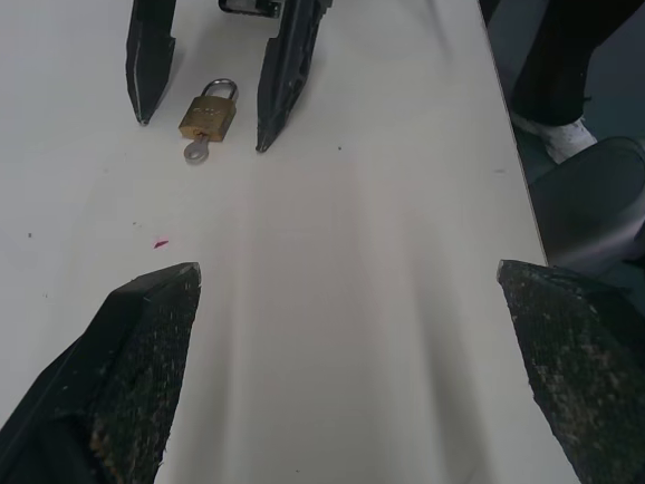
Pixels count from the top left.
<question>Please estimate how far the spot at pixel (300,284) lies from the spot at pixel (128,57). Report lengths in mm. Answer in JSON.</question>
<answer>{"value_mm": 155}</answer>
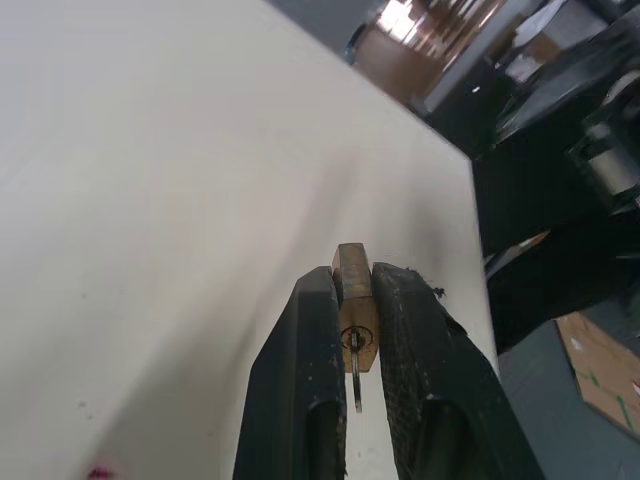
<question>Please estimate how far the spot at pixel (308,232) lies from the spot at pixel (151,339). Report lengths in mm. Answer in JSON.</question>
<answer>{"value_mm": 118}</answer>
